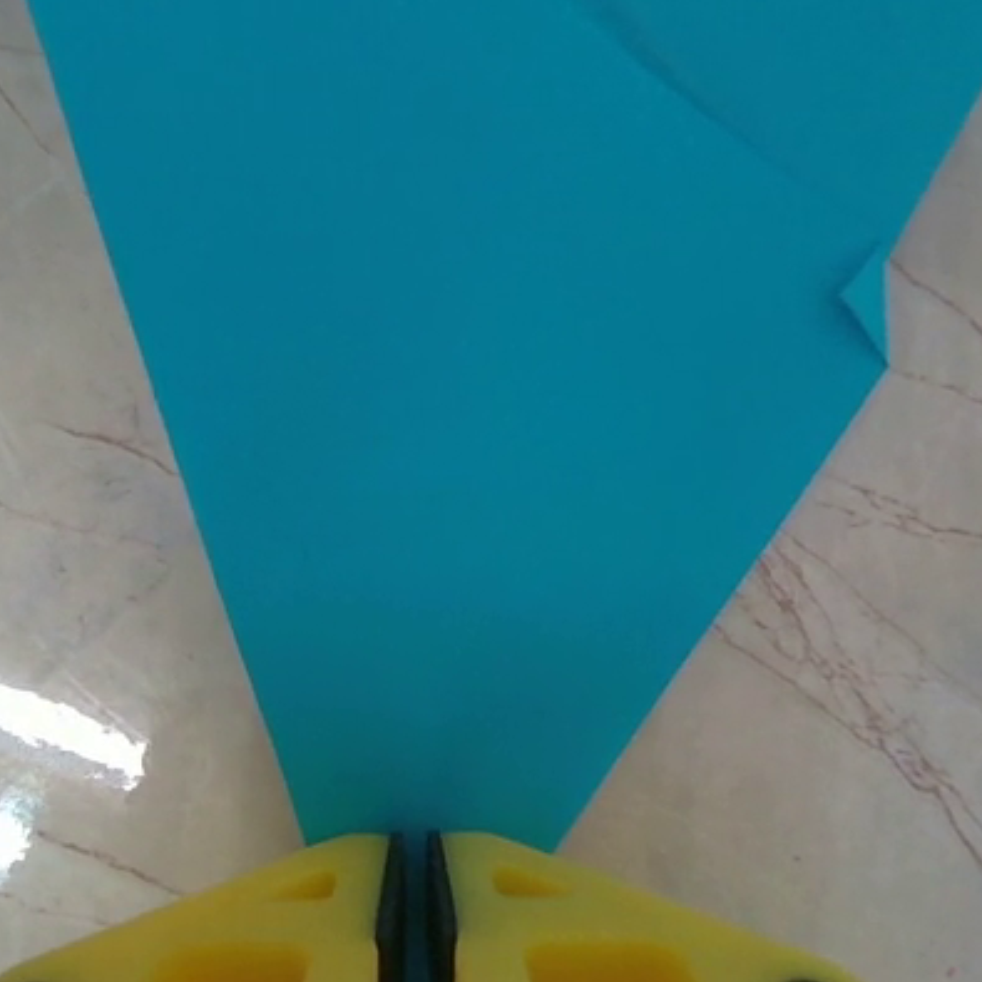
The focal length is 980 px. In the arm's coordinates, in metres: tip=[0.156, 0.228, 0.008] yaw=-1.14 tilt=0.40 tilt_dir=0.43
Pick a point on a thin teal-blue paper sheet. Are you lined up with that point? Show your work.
Thin teal-blue paper sheet: pixel (503, 212)
Where the gripper would land: (416, 879)
Error right in the image: about 0.009 m
Error up in the image: about 0.062 m
Image right, in the arm's axes = (cos(yaw), sin(yaw)) = (cos(-1.14), sin(-1.14)) = (0.418, -0.909)
Image up, in the arm's axes = (-sin(yaw), cos(yaw)) = (0.909, 0.418)
Move = error right * image right + error up * image up = 0.009 * (0.418, -0.909) + 0.062 * (0.909, 0.418) = (0.060, 0.018) m
Goal = tip + move = (0.156, 0.228) + (0.060, 0.018) = (0.216, 0.246) m
Length of the move = sqrt(0.060^2 + 0.018^2) = 0.063 m
Lined up (within 0.02 m)? 0.063 >= 0.02, so no
